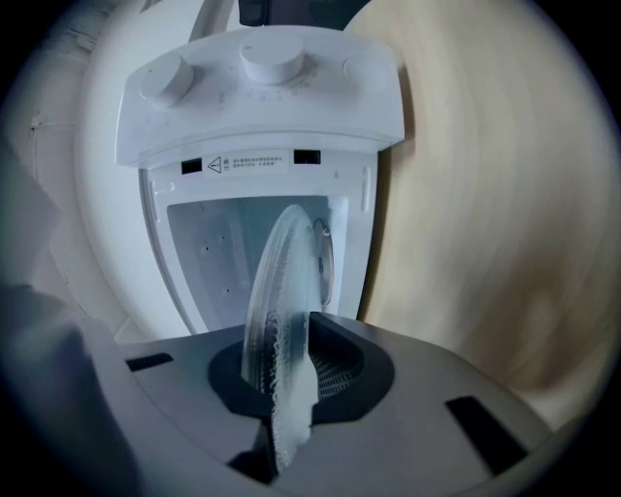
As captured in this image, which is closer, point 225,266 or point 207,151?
point 207,151

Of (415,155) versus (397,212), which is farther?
(397,212)

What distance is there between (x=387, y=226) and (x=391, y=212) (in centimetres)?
1.5

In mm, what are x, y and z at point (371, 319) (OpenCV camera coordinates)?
(77, 93, 164)

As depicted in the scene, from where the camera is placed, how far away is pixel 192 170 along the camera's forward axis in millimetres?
101

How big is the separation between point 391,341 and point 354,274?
3.74 inches

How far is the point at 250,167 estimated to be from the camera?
10.8 cm

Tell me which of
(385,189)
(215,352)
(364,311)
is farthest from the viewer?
(364,311)

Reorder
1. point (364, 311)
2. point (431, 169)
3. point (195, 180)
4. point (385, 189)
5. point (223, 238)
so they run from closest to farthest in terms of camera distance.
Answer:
point (431, 169) < point (195, 180) < point (385, 189) < point (364, 311) < point (223, 238)

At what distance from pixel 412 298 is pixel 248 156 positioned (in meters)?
0.178

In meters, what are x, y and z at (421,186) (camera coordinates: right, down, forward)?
(0.084, -0.044, 0.090)

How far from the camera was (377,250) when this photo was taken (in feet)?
0.498

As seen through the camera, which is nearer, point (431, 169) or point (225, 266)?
point (431, 169)

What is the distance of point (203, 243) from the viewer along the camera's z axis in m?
0.191

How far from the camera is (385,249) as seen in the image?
0.139 meters

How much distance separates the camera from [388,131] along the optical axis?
0.278ft

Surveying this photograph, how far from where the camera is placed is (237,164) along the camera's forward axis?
10.6cm

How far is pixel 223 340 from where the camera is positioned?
0.061 m

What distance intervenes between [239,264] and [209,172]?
10.83 inches

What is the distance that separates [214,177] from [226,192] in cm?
1.7

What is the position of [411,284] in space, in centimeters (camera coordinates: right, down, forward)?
(8.4, 3.3, 10.4)

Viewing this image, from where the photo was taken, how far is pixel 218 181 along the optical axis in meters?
0.108

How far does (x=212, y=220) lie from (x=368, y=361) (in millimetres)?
271
